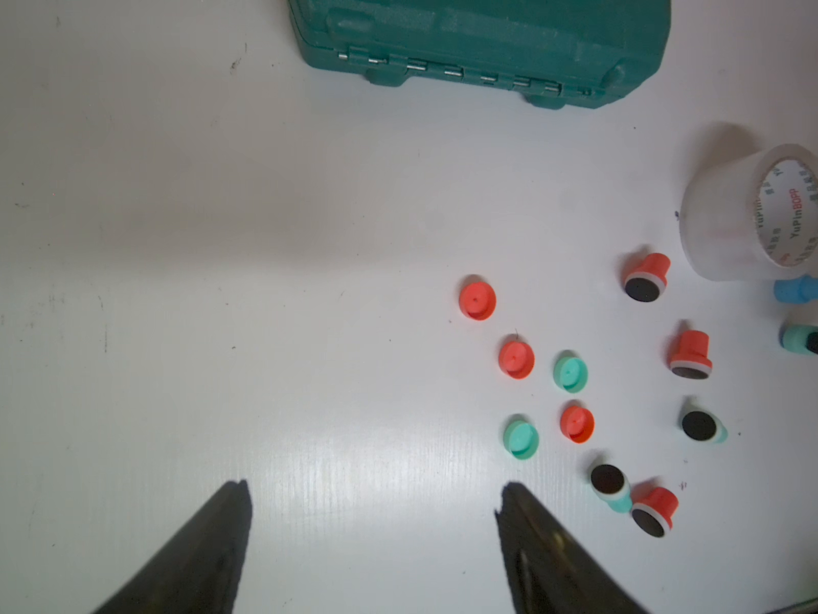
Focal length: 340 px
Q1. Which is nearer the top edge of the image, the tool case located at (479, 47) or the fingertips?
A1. the tool case located at (479, 47)

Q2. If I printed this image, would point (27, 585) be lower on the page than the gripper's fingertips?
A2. yes

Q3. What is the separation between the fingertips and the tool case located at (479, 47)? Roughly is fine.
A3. approx 23 cm

